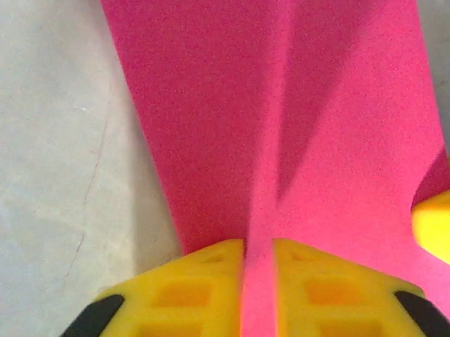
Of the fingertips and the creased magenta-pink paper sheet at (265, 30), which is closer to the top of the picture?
the creased magenta-pink paper sheet at (265, 30)
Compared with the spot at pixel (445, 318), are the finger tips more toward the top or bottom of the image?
top
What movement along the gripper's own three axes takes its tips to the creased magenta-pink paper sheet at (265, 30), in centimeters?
right 0; up 6; forward 2
